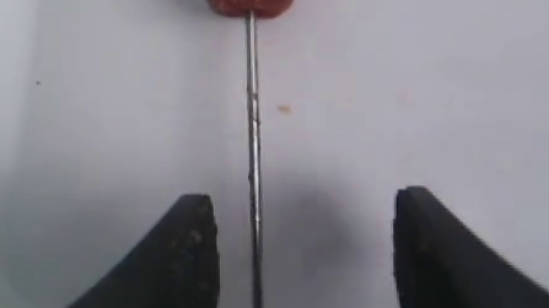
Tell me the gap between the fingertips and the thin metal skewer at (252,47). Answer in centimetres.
4.9 cm.
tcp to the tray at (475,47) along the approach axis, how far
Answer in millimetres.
28 mm.
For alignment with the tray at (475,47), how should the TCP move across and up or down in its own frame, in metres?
0.039 m right; 0.030 m up.
